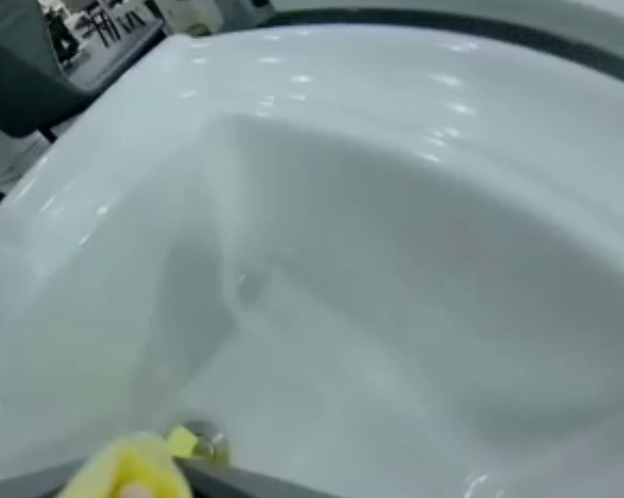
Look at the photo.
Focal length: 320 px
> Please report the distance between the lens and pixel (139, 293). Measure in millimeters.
210 mm
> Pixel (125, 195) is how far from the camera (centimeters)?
18.3 cm
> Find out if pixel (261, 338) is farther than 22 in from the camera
no
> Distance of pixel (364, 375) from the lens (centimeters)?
22.6 cm
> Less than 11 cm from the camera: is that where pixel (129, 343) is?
no
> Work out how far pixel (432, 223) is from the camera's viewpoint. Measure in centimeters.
15.1 cm
